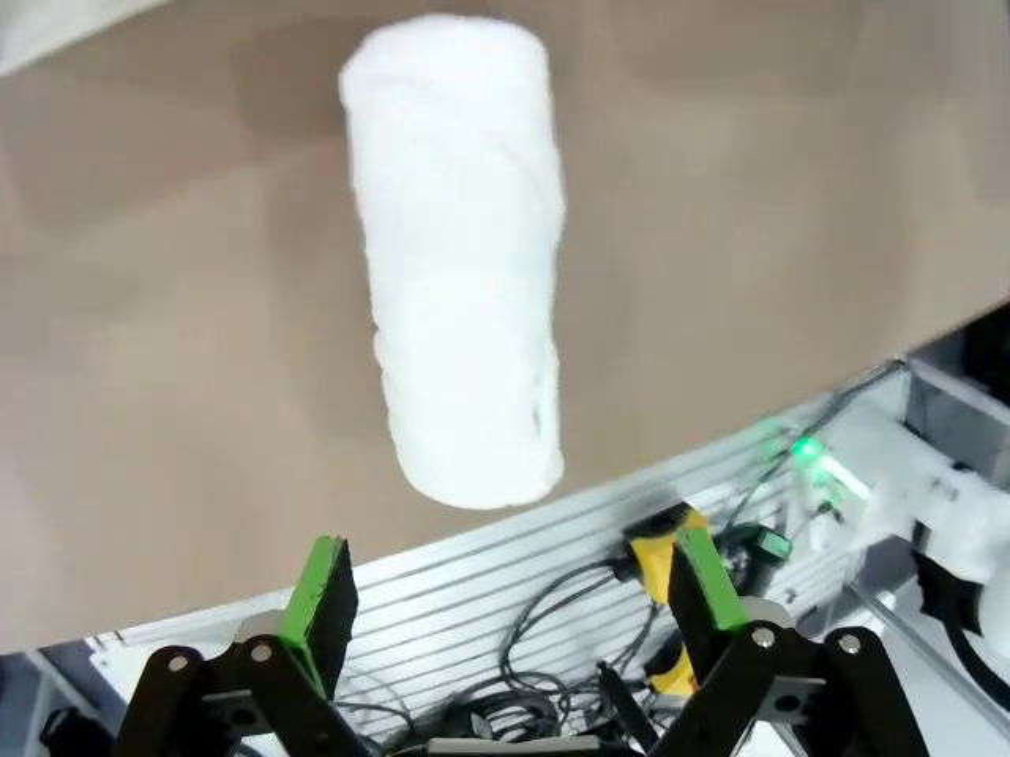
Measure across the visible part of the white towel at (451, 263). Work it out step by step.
Physical size ~ 7.7 cm
Edges: (367, 274), (557, 250)
Size in the image = sqrt((557 - 367)**2 + (274 - 250)**2) = 192 px
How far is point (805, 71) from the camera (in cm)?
29.5
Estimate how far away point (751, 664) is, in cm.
8.6
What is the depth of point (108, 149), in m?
0.202
